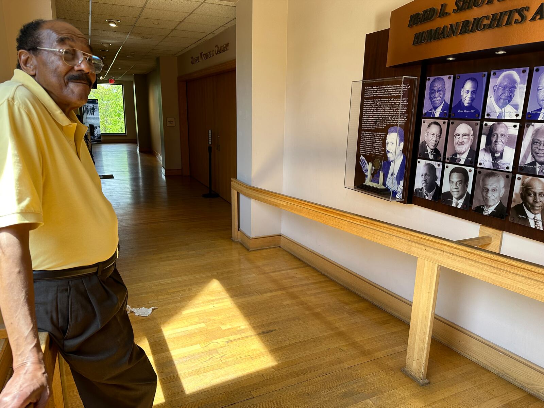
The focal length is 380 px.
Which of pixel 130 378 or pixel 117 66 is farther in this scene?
pixel 117 66

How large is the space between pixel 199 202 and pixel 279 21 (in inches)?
155

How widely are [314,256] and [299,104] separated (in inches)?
70.0

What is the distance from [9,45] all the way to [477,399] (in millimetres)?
4740

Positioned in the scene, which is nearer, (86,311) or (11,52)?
(86,311)

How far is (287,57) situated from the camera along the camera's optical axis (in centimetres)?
454

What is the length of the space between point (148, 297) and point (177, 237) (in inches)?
72.2

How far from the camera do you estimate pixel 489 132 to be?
2.33m

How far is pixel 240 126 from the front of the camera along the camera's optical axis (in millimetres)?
4895

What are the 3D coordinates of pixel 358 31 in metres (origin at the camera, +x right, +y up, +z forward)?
(0.77, 1.52, 3.32)

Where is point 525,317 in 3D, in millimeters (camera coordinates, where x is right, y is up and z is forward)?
(1573, -706, 2330)

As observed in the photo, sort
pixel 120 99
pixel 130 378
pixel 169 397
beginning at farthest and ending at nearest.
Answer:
pixel 120 99 > pixel 169 397 > pixel 130 378

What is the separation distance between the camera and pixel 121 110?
67.1 ft

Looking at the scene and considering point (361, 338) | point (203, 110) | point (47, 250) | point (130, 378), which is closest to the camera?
point (47, 250)

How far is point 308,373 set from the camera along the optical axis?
8.14 ft

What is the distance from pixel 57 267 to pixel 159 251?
3590 millimetres

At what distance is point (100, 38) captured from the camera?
7496 mm

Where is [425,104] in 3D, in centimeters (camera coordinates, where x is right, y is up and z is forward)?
(112, 72, 273)

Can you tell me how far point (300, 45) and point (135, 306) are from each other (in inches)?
127

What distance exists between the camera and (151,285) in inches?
148

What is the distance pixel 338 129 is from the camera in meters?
3.74

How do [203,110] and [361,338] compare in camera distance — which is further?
[203,110]

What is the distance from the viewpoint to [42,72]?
3.99 feet
